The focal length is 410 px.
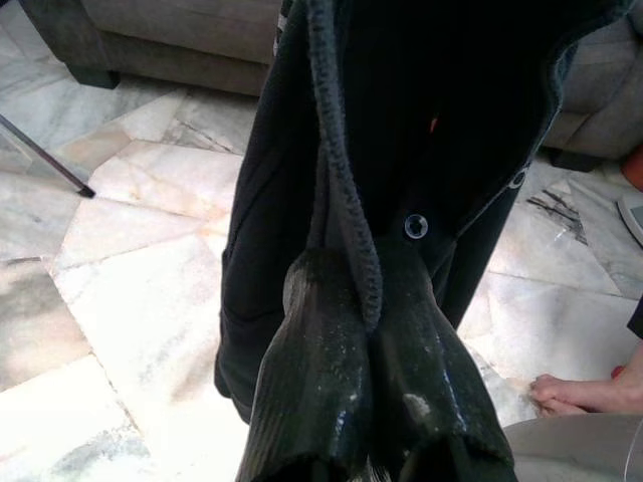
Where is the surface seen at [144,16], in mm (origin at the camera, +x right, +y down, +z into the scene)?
(-460, -573, 1028)

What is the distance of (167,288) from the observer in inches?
35.62

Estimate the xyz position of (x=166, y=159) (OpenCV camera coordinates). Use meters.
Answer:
(-0.441, -0.228, 1.129)

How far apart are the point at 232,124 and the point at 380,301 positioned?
49.82 inches

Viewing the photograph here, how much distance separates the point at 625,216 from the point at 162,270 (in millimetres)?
1314

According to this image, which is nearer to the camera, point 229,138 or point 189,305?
point 189,305

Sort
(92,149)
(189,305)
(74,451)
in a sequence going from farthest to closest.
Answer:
1. (92,149)
2. (189,305)
3. (74,451)

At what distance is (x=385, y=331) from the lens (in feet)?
0.203

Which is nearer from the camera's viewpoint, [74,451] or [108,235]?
[74,451]

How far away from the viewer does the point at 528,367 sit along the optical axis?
901 mm

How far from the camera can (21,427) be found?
72.4cm

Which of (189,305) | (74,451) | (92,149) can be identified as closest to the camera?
(74,451)

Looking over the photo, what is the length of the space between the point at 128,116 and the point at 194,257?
1.855 feet

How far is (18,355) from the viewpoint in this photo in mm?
793

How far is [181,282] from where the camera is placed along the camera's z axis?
36.06 inches

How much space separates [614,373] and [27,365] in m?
1.246

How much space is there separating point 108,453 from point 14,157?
0.835m

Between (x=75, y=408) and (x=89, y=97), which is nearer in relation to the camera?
(x=75, y=408)

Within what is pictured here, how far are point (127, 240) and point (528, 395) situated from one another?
3.199 ft

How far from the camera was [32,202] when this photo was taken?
39.50 inches

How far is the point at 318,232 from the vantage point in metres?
0.096

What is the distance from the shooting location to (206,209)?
1042 millimetres

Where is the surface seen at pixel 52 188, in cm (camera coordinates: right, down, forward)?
(-69.7, -13.4, 103.4)
